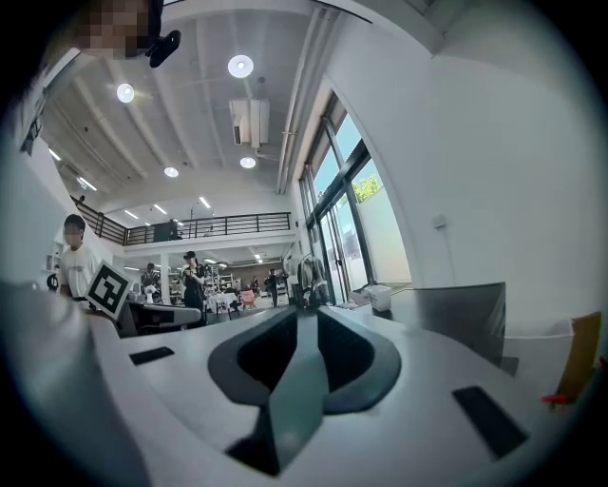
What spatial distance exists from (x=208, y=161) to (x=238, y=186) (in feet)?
4.837

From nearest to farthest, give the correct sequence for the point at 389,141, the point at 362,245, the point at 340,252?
the point at 389,141 → the point at 362,245 → the point at 340,252

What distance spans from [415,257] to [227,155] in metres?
5.557

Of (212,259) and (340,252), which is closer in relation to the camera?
(340,252)

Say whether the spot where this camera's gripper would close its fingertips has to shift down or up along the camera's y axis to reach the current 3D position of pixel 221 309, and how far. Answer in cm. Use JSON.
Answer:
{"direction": "down", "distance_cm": 179.2}

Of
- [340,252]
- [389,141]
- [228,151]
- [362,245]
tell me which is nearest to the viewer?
[389,141]

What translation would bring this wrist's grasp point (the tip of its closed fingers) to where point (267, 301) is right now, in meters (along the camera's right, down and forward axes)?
(-1.458, 2.221, 4.786)

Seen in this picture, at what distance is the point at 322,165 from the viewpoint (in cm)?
331.8

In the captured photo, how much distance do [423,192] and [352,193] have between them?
1469mm

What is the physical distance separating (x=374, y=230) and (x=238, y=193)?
16.554ft

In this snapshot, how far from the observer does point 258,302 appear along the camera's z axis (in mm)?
4793

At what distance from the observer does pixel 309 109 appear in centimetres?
260.7

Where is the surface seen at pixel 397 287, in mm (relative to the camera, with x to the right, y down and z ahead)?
(1129, 611, 1569)

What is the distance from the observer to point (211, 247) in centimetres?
467.3

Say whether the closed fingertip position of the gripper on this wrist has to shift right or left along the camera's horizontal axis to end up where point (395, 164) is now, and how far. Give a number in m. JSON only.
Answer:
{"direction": "right", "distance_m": 0.821}

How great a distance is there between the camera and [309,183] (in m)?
4.277

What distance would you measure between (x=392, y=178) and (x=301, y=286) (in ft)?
11.168

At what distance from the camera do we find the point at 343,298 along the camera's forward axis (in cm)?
297.1

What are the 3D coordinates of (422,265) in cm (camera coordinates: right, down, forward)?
(94.8, 22.2, 98.5)

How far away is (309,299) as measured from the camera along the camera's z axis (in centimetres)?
365.9

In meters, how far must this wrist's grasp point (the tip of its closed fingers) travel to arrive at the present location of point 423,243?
1.277

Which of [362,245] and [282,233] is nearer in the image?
[362,245]

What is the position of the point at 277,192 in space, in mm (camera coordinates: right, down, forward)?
(-1216, -1910, 5660)

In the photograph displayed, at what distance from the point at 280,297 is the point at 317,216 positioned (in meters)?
3.190

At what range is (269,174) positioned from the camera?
5524mm

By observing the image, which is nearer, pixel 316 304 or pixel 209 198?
pixel 316 304

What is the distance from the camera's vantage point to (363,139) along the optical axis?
1448mm
